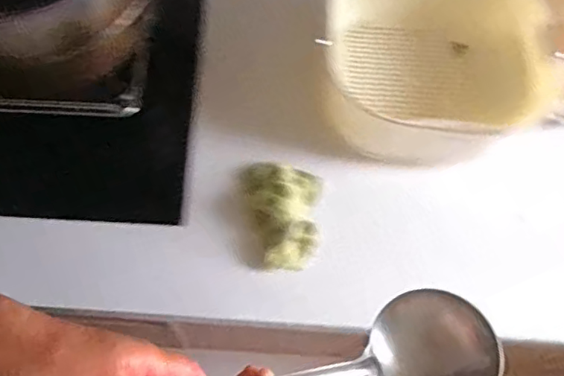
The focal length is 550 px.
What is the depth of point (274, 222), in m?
0.62
